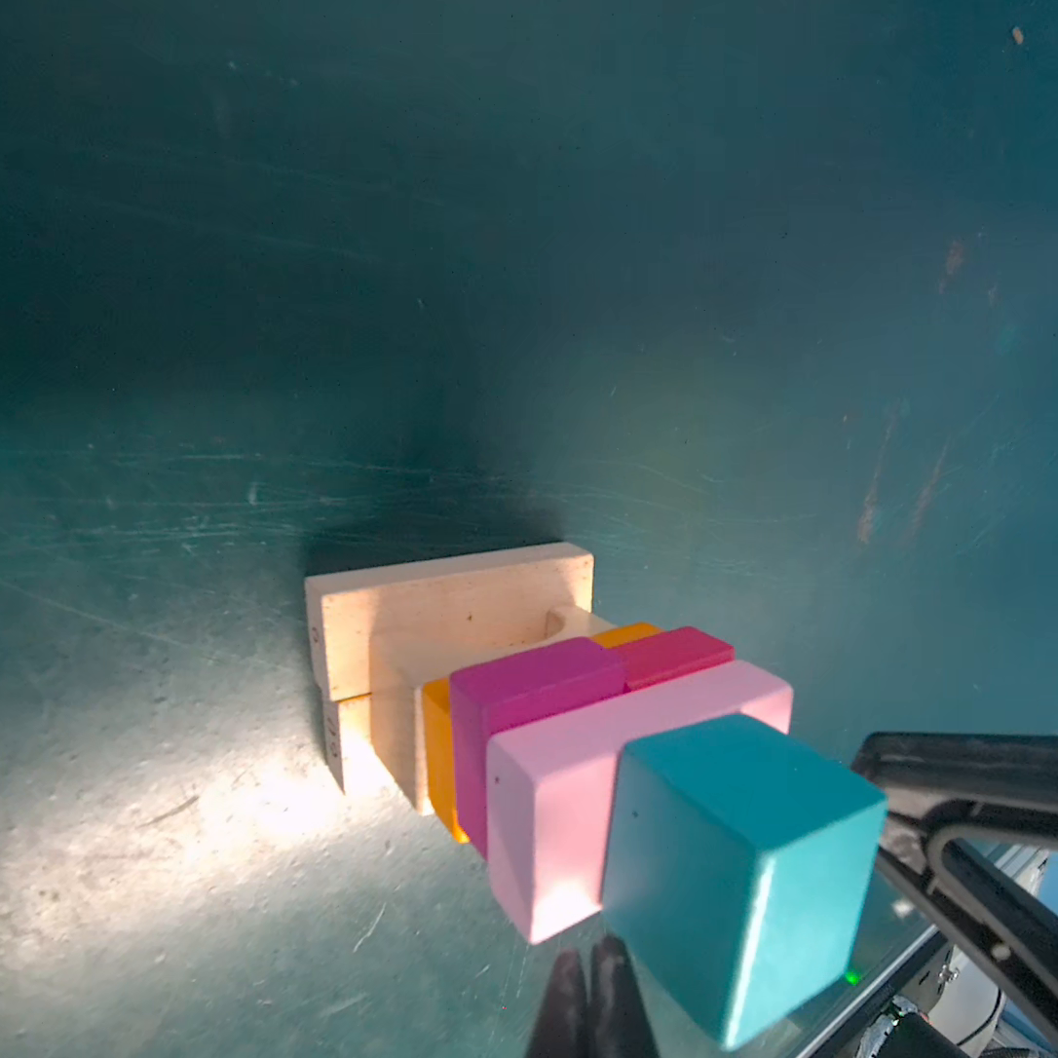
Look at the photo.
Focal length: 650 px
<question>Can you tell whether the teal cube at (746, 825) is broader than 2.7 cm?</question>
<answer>yes</answer>
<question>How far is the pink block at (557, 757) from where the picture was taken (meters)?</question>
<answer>0.102 m from the camera.</answer>
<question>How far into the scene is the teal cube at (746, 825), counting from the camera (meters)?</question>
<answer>The teal cube at (746, 825) sits about 0.089 m away.</answer>
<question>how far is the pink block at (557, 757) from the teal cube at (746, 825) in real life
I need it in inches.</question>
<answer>Around 1.2 in, point to point.</answer>
